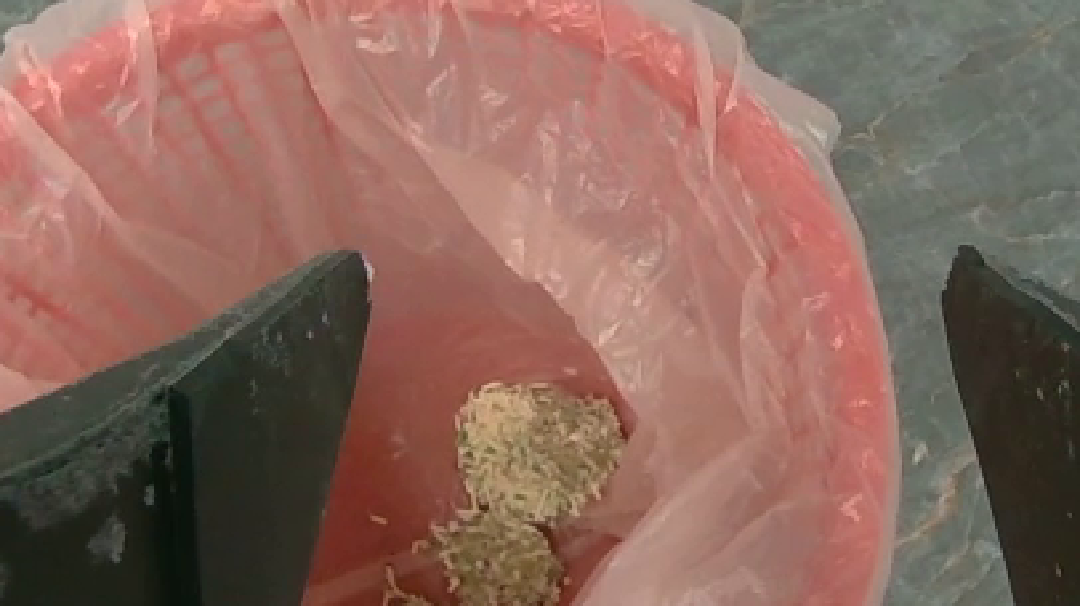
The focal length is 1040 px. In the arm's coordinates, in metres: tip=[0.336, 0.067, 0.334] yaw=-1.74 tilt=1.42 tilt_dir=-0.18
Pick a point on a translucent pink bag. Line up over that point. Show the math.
Translucent pink bag: at (591, 203)
Spot straight below the gripper: (616, 598)
Offset right in the picture ≈ -0.011 m
Offset up in the picture ≈ 0.093 m
Picture right, in the arm's axes = (cos(yaw), sin(yaw)) = (cos(-1.74), sin(-1.74)) = (-0.168, -0.986)
Picture up, in the arm's axes = (-sin(yaw), cos(yaw)) = (0.986, -0.168)
Move = offset right · picture right + offset up · picture up = -0.011 · (-0.168, -0.986) + 0.093 · (0.986, -0.168) = (0.094, -0.005) m
Target = tip + move = (0.336, 0.067) + (0.094, -0.005) = (0.430, 0.062) m
Length of the move = √(0.094² + (-0.005)²) = 0.094 m
Lined up to begin with (within 0.02 m)? 0.094 ≥ 0.02, so no
